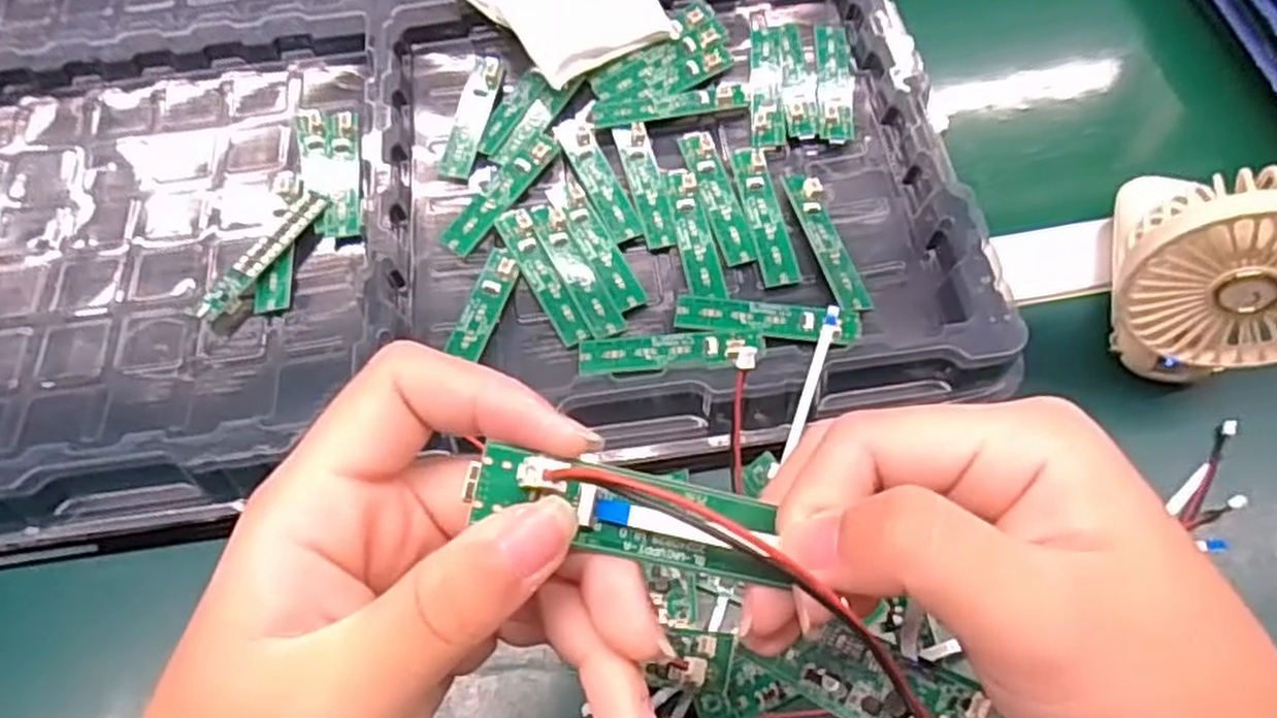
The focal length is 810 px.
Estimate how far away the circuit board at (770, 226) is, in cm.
40.6
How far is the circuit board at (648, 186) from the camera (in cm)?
42.3
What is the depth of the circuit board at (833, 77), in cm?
44.0
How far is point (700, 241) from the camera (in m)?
0.403
